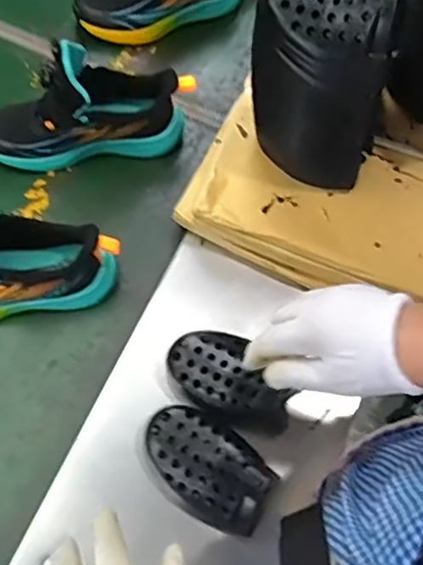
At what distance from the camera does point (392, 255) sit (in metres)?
0.608

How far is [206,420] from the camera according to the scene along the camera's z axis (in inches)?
21.98

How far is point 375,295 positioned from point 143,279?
31.0cm

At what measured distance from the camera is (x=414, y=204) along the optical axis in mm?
626

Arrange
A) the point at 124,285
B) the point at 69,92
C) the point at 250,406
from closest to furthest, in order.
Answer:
the point at 250,406, the point at 69,92, the point at 124,285

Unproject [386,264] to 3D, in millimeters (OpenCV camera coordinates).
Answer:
(179, -19, 608)

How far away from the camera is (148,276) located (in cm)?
65.9

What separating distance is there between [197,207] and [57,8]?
0.378 meters

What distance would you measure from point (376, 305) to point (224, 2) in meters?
0.534

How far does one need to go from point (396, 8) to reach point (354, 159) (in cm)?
15.5

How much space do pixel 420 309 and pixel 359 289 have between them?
0.046 meters

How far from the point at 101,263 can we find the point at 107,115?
15.8 cm

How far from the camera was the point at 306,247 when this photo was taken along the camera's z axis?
23.78 inches

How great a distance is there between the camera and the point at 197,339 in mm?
584

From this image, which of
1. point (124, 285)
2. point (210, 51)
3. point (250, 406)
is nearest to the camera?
point (250, 406)

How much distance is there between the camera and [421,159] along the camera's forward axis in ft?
2.098

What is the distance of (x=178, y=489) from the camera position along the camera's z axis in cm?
54.7

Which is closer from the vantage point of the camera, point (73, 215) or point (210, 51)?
point (73, 215)

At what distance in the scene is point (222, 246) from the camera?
635 mm

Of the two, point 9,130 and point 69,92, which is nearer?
point 69,92

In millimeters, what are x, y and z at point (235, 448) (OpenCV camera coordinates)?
(22, 147, 541)

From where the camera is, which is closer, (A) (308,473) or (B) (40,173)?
(A) (308,473)

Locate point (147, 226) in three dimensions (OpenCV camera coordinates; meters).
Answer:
(-0.072, -0.064, 0.681)
